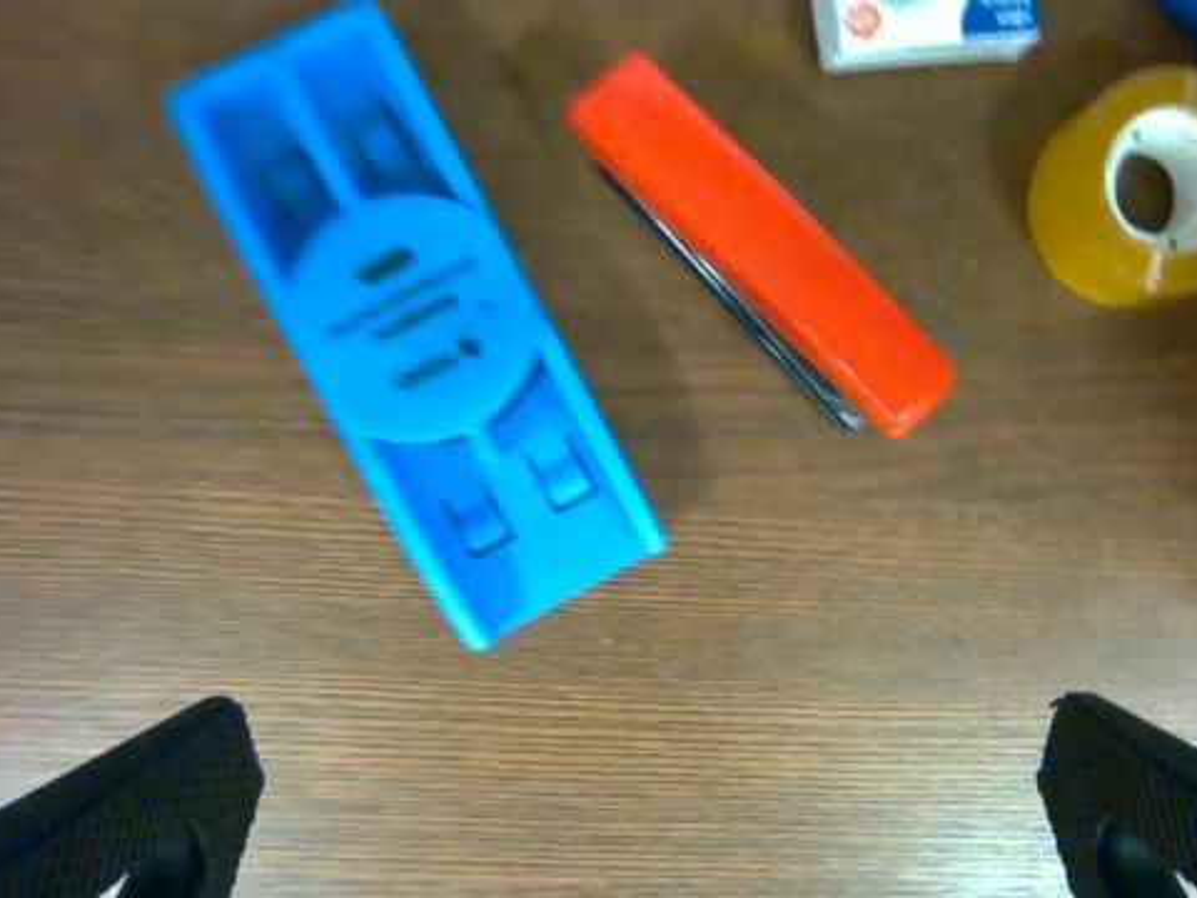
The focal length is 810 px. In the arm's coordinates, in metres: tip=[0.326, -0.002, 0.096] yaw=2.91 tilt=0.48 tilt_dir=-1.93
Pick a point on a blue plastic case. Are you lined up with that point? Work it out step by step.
Blue plastic case: pixel (435, 357)
Where the gripper would land: (626, 593)
Offset right in the picture ≈ -0.043 m
Offset up in the picture ≈ 0.055 m
Picture right, in the arm's axes = (cos(yaw), sin(yaw)) = (cos(2.91), sin(2.91)) = (-0.973, 0.230)
Picture up, in the arm's axes = (-sin(yaw), cos(yaw)) = (-0.230, -0.973)
Move = offset right * picture right + offset up * picture up = -0.043 * (-0.973, 0.230) + 0.055 * (-0.230, -0.973) = (0.029, -0.063) m
New position = tip + move = (0.326, -0.002) + (0.029, -0.063) = (0.355, -0.065) m
Distance to move = sqrt(0.029^2 + (-0.063)^2) = 0.069 m
Lined up (within 0.02 m)? 0.069 >= 0.02, so no
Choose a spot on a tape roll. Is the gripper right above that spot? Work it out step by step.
Tape roll: pixel (1170, 115)
Where the gripper would land: (626, 593)
Offset right in the picture ≈ 0.131 m
Offset up in the picture ≈ 0.118 m
Picture right, in the arm's axes = (cos(yaw), sin(yaw)) = (cos(2.91), sin(2.91)) = (-0.973, 0.230)
Picture up, in the arm's axes = (-sin(yaw), cos(yaw)) = (-0.230, -0.973)
Move = offset right * picture right + offset up * picture up = 0.131 * (-0.973, 0.230) + 0.118 * (-0.230, -0.973) = (-0.155, -0.085) m
New position = tip + move = (0.326, -0.002) + (-0.155, -0.085) = (0.171, -0.087) m
Distance to move = sqrt((-0.155)^2 + (-0.085)^2) = 0.177 m
Lined up (within 0.02 m)? 0.177 >= 0.02, so no
